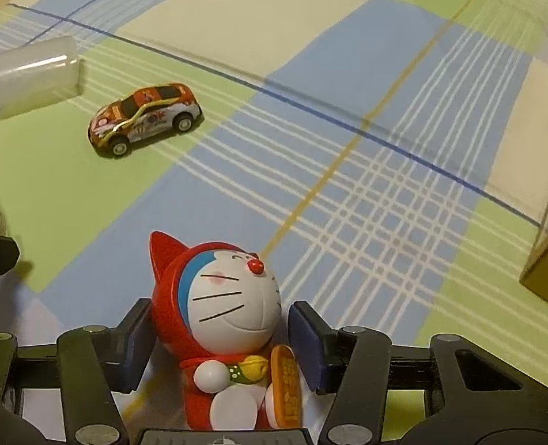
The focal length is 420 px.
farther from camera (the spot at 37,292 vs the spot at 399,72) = the spot at 399,72
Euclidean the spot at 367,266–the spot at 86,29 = 30 cm
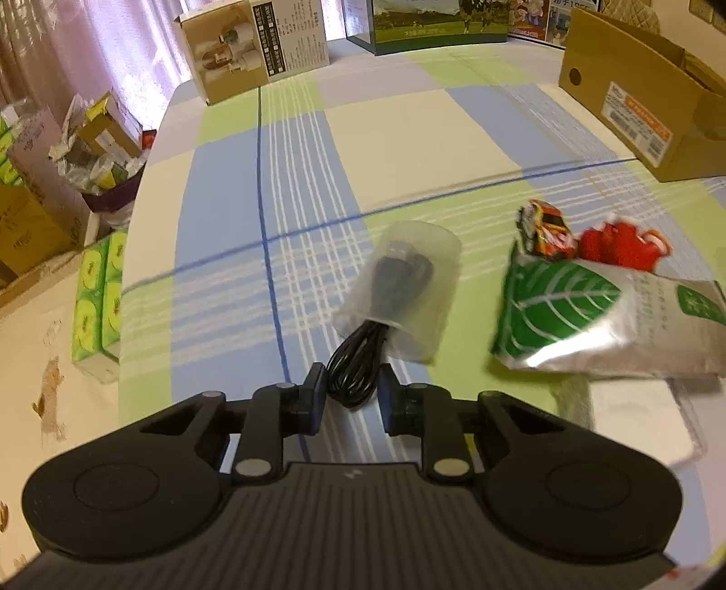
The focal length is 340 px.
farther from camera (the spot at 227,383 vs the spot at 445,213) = the spot at 445,213
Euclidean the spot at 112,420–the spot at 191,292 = 43 cm
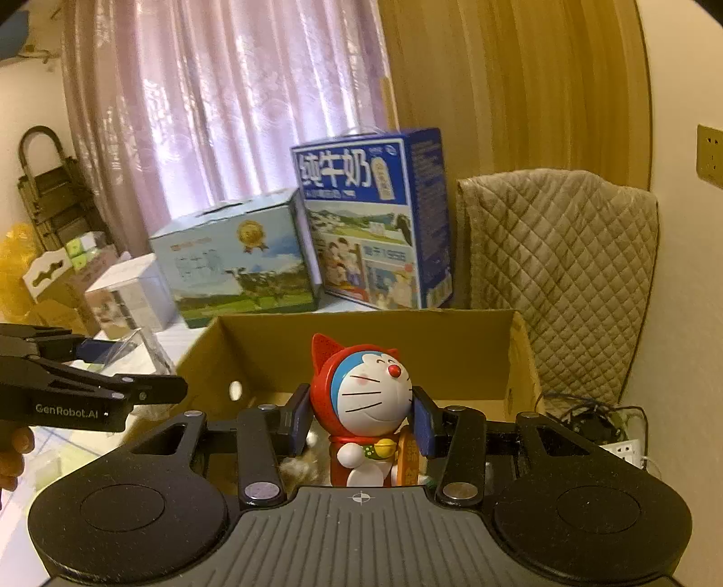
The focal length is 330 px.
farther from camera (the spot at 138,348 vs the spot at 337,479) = the spot at 138,348
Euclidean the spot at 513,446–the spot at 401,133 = 38 cm
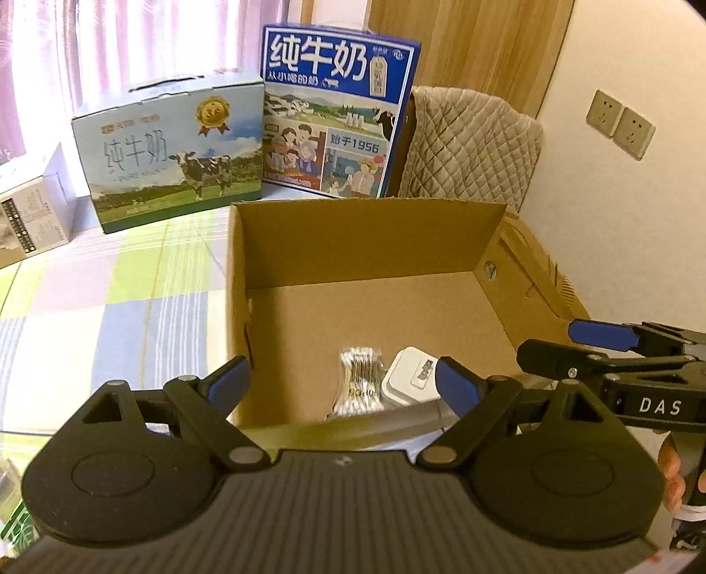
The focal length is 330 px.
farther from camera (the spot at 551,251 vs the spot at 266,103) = the spot at 551,251
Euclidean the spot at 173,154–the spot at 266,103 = 16 cm
